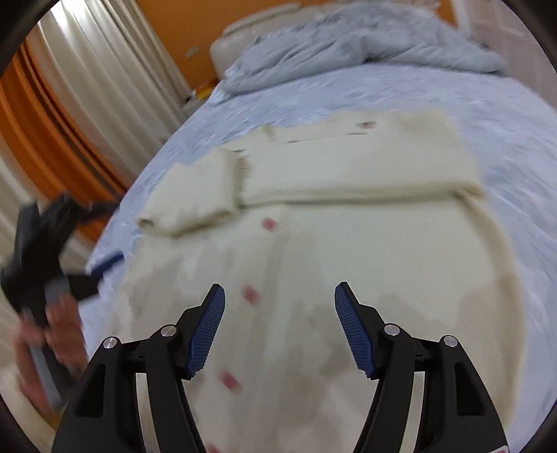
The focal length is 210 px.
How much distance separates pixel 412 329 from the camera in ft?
0.41

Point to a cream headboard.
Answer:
(243, 31)

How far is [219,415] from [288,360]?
80 millimetres

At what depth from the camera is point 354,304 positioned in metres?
0.09

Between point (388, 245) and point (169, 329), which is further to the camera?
point (388, 245)

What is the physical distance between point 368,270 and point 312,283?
0.05 m

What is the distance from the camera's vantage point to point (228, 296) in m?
0.20

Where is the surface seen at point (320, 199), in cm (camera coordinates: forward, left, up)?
(23.2, -4.5, 3.9)

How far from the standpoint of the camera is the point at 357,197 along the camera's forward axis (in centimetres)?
21.6

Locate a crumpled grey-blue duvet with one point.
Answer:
[366,45]

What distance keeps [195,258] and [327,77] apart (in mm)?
717

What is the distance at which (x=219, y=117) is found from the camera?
0.66 meters

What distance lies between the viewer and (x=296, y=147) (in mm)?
322

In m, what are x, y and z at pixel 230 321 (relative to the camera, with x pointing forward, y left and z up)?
(0.182, 0.044, -0.078)

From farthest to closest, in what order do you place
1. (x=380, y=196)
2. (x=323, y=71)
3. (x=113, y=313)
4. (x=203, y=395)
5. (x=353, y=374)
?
1. (x=323, y=71)
2. (x=113, y=313)
3. (x=380, y=196)
4. (x=203, y=395)
5. (x=353, y=374)

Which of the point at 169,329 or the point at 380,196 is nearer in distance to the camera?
the point at 169,329

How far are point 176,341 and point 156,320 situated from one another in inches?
7.72

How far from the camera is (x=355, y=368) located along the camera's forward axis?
0.12 meters

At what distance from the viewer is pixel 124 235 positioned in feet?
1.33
